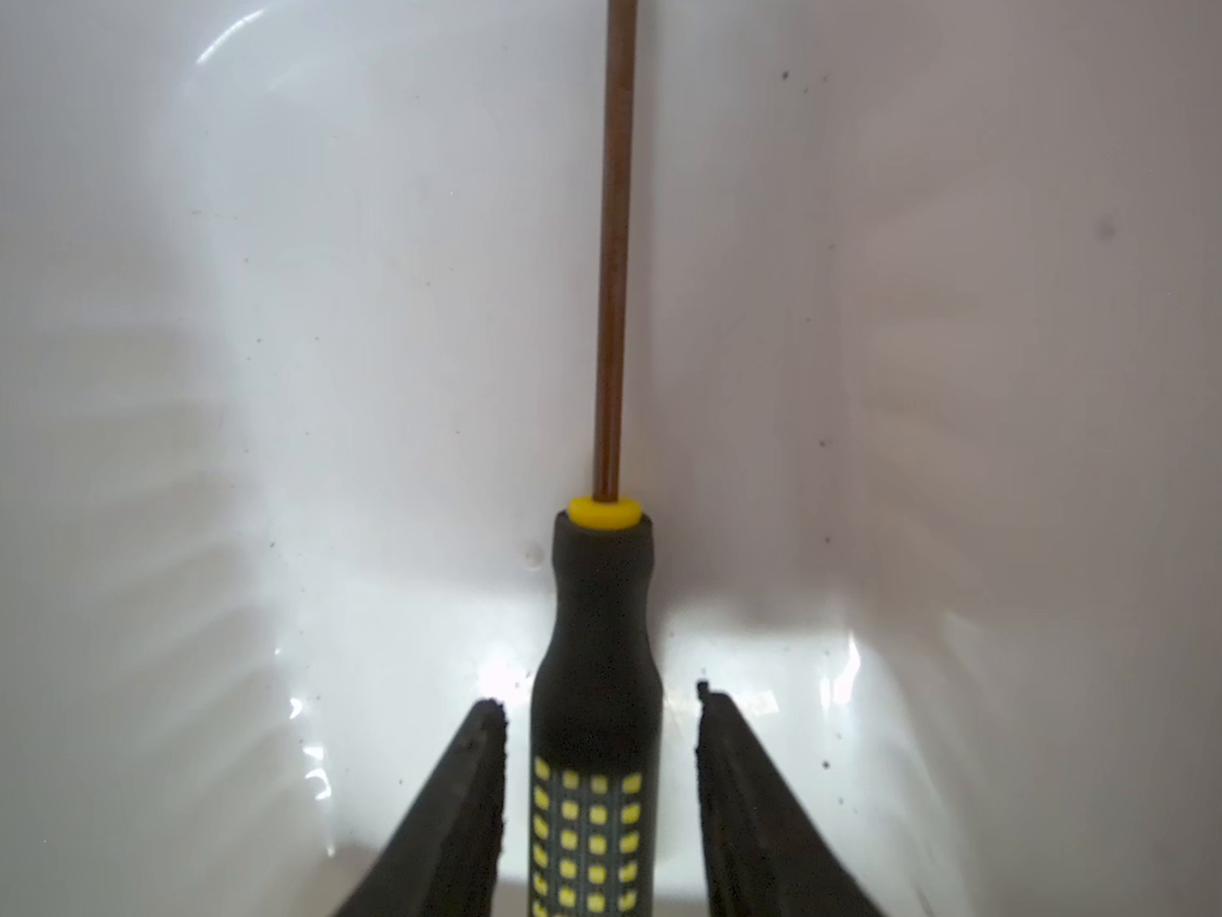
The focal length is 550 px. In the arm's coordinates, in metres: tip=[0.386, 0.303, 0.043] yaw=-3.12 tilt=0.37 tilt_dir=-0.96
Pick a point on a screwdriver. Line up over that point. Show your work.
Screwdriver: pixel (598, 681)
Spot straight below the gripper: (595, 740)
Error right in the picture ≈ 0.000 m
Error up in the picture ≈ 0.008 m
Picture right, in the arm's axes = (cos(yaw), sin(yaw)) = (cos(-3.12), sin(-3.12)) = (-1.000, -0.022)
Picture up, in the arm's axes = (-sin(yaw), cos(yaw)) = (0.022, -1.000)
Move = error right × picture right + error up × picture up = 0.000 × (-1.000, -0.022) + 0.008 × (0.022, -1.000) = (0.000, -0.008) m
New position = tip + move = (0.386, 0.303) + (0.000, -0.008) = (0.386, 0.295) m
Distance to move = √(0.000² + (-0.008)²) = 0.008 m
Lined up before the move (within 0.02 m)? 0.008 < 0.02, so yes
